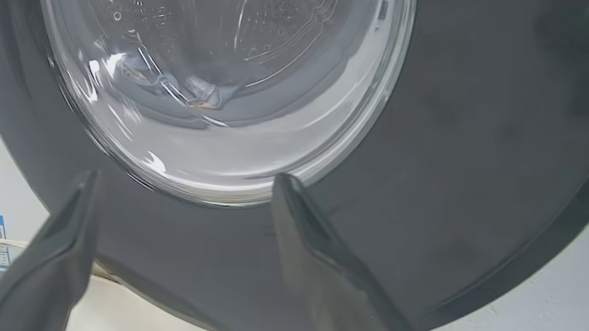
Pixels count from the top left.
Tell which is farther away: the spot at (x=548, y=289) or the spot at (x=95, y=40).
spot at (x=548, y=289)
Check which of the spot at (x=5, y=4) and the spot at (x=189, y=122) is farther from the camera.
spot at (x=189, y=122)
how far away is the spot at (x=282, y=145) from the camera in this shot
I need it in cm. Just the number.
49.6
